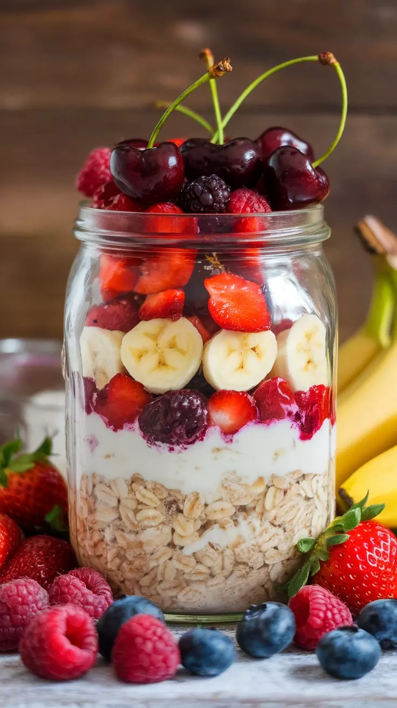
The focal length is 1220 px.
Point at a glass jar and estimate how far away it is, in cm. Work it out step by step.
Position in the image: (168, 415)
Endpoints: (194, 616), (205, 217)
Span in the image = √((205 - 194)² + (616 - 217)²) = 399 px
Real span ≈ 13.2 cm
Distance from the camera = focal length · real span / span in the image = 1220 · 13.2 / 399 = 40.4 cm
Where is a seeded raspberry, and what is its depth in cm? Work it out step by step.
Position in the image: (145, 651)
Endpoints: (136, 614), (153, 682)
Span in the image = √((153 - 136)² + (682 - 614)²) = 70 px
Real span ≈ 2.1 cm
Distance from the camera = focal length · real span / span in the image = 1220 · 2.1 / 70 = 36.6 cm
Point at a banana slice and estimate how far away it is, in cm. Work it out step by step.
Position in the image: (163, 353)
Endpoints: (122, 360), (202, 347)
Span in the image = √((202 - 122)² + (360 - 347)²) = 81 px
Real span ≈ 2.6 cm
Distance from the camera = focal length · real span / span in the image = 1220 · 2.6 / 81 = 39.2 cm
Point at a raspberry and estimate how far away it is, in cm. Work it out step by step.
Position in the image: (59, 644)
Endpoints: (24, 664), (93, 624)
Span in the image = √((93 - 24)² + (664 - 624)²) = 80 px
Real span ≈ 2.4 cm
Distance from the camera = focal length · real span / span in the image = 1220 · 2.4 / 80 = 36.6 cm
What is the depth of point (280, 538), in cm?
41.4
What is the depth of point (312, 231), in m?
0.42
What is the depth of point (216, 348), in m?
0.39
